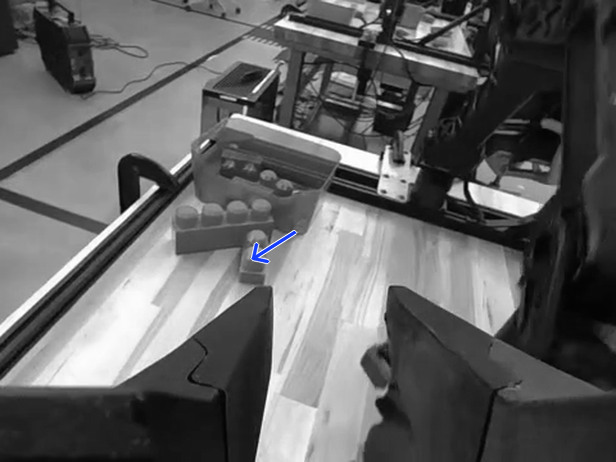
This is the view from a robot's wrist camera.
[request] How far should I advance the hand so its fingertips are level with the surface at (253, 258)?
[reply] 35 centimetres
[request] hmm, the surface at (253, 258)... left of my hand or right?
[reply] left
